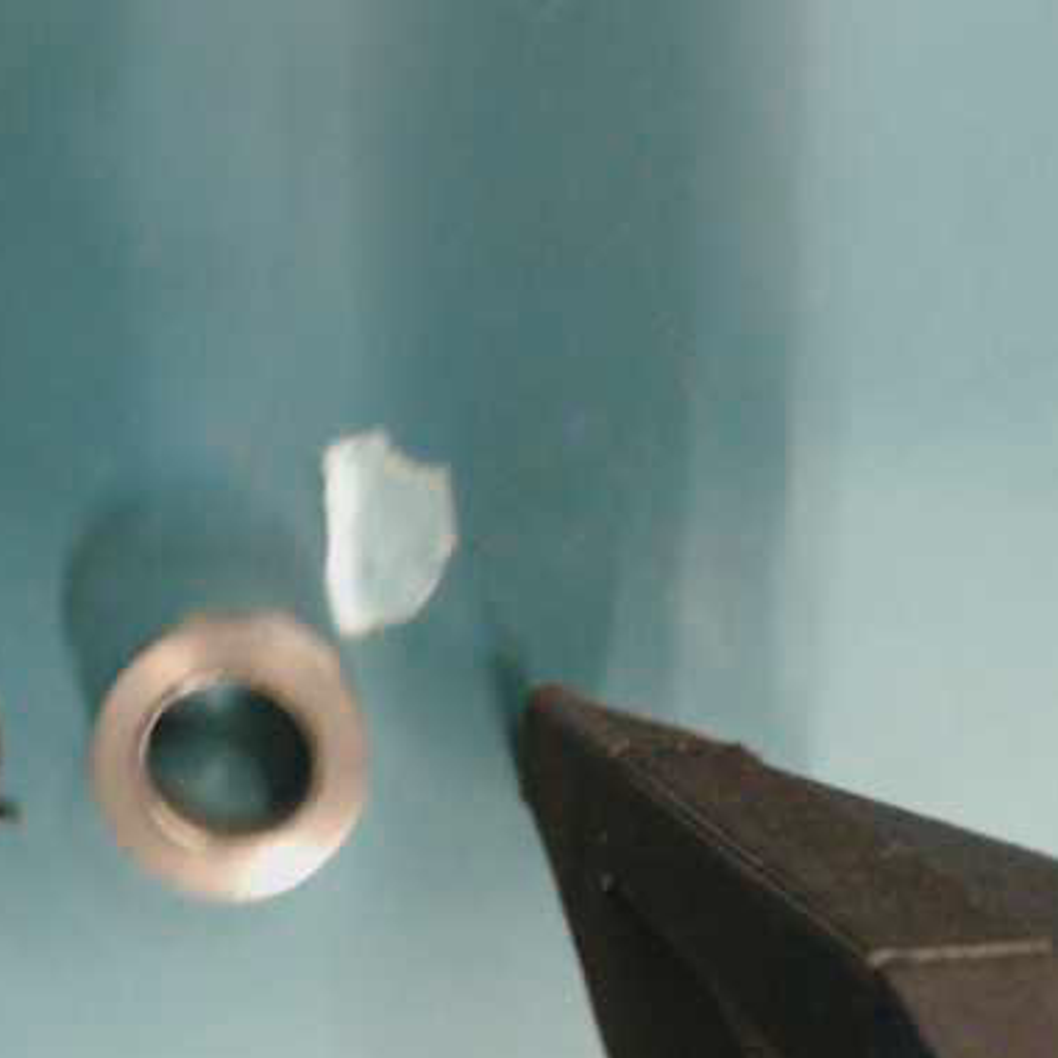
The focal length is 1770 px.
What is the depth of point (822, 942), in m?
0.093
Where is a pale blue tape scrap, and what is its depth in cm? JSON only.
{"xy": [388, 524], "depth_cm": 15.5}
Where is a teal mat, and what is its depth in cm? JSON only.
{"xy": [956, 419], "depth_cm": 15.3}
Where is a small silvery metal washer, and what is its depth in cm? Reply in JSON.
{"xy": [229, 753], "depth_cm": 15.9}
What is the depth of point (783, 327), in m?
0.151
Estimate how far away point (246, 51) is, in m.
0.146
